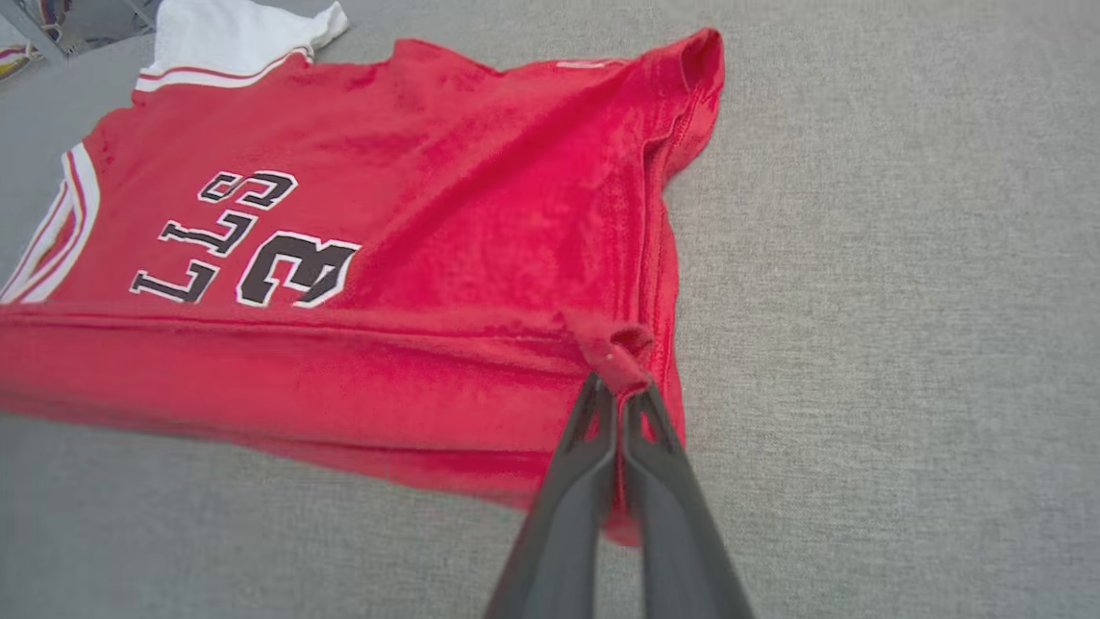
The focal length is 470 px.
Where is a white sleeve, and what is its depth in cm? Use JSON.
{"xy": [227, 37], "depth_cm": 32.0}
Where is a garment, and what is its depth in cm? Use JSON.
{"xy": [346, 259], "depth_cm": 22.9}
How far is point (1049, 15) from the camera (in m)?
0.233
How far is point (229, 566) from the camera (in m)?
0.195
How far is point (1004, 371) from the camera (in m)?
0.167
